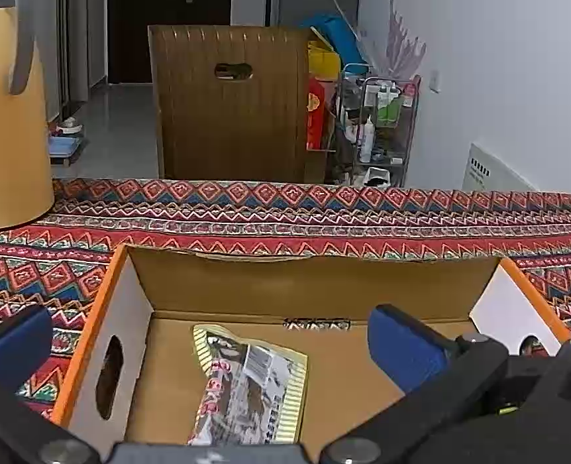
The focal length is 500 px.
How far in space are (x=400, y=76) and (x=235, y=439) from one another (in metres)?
2.203

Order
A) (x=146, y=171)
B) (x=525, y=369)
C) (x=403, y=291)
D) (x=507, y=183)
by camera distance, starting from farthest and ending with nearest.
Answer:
(x=146, y=171)
(x=507, y=183)
(x=403, y=291)
(x=525, y=369)

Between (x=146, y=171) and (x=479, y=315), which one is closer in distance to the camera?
(x=479, y=315)

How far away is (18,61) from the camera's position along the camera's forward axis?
0.418m

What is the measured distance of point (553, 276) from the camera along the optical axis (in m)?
0.530

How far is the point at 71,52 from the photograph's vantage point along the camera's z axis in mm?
3431

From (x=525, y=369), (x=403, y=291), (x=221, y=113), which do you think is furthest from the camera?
(x=221, y=113)

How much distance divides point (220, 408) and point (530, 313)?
9.77 inches

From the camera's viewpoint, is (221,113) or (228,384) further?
(221,113)

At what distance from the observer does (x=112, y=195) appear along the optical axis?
0.608 meters

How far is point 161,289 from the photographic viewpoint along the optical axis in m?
0.394

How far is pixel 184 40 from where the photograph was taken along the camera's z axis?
1.073 m

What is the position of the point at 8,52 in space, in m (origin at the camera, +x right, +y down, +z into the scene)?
(-0.280, -0.181, 0.423)

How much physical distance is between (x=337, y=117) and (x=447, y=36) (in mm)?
651

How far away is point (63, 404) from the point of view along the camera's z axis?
223 millimetres

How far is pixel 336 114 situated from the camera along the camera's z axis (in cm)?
222.4

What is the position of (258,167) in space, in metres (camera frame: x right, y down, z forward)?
(-0.068, -0.162, 1.237)

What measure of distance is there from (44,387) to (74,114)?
3612 mm

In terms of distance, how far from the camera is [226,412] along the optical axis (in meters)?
0.293

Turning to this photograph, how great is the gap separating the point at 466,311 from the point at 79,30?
392.1 cm

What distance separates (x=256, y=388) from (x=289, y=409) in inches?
1.09

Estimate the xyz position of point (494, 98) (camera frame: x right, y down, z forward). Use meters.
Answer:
(0.688, -0.410, 1.461)

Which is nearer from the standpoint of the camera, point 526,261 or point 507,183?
point 526,261
